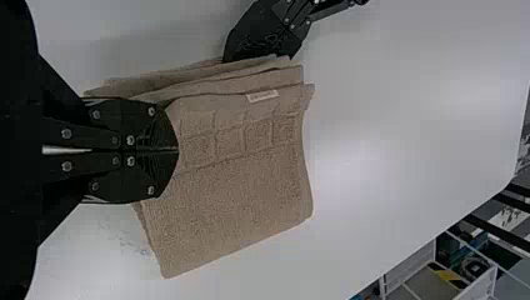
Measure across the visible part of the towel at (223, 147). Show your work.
Real size: about 18.6 cm
Edges: (190, 66), (261, 239)
Size in the image = sqrt((261 - 190)^2 + (239 - 66)^2) = 187 px
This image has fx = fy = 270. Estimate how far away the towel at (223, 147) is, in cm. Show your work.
Depth = focal length * real size / size in the image = 270 * 18.6 / 187 = 26.9 cm
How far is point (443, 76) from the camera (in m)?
0.40
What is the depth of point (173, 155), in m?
0.19
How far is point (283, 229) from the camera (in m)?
0.30
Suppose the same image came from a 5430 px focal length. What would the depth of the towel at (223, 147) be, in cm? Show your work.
Depth = focal length * real size / size in the image = 5430 * 18.6 / 187 = 540.1 cm
